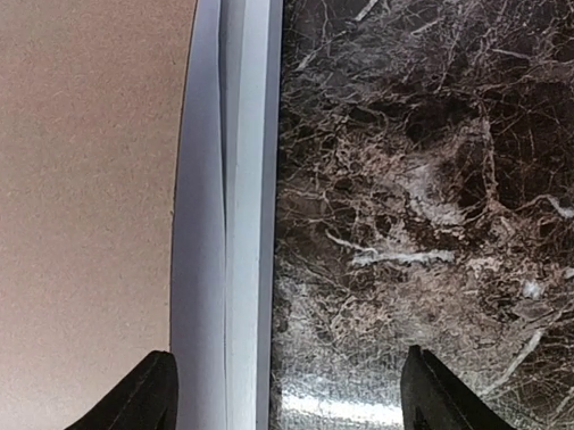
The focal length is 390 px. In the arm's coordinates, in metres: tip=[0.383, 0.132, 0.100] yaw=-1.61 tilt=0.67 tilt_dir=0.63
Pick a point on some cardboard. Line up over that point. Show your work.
Cardboard: pixel (60, 71)
Going straight down, the gripper lands at: (374, 297)
Error right in the picture ≈ -0.127 m
Error up in the picture ≈ 0.107 m
Picture right, in the arm's axes = (cos(yaw), sin(yaw)) = (cos(-1.61), sin(-1.61)) = (-0.039, -0.999)
Picture up, in the arm's axes = (-sin(yaw), cos(yaw)) = (0.999, -0.039)
Move = error right × picture right + error up × picture up = -0.127 × (-0.039, -0.999) + 0.107 × (0.999, -0.039) = (0.112, 0.123) m
Target = tip + move = (0.383, 0.132) + (0.112, 0.123) = (0.495, 0.255) m
Length of the move = √(0.112² + 0.123²) = 0.166 m
Lined up already (within 0.02 m)? 0.166 ≥ 0.02, so no
